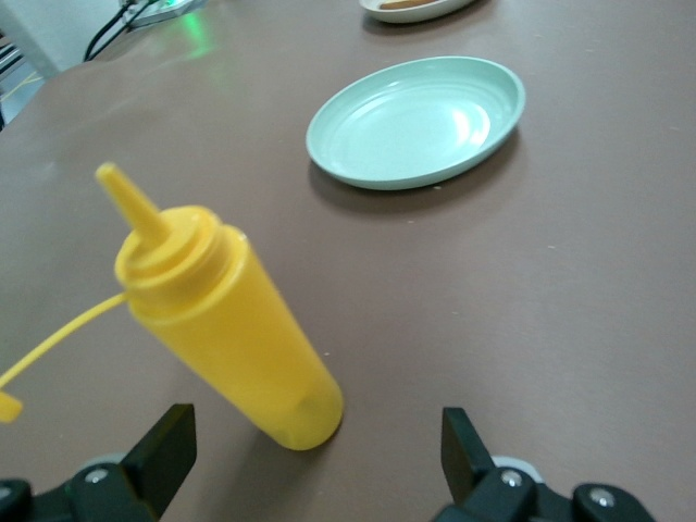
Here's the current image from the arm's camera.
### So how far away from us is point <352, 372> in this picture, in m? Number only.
0.260

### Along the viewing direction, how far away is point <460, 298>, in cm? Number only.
27.3

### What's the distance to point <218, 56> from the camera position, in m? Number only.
0.711

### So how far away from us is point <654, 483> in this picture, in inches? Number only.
7.3

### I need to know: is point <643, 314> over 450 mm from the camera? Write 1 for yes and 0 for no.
0

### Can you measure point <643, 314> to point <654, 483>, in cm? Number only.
8.9

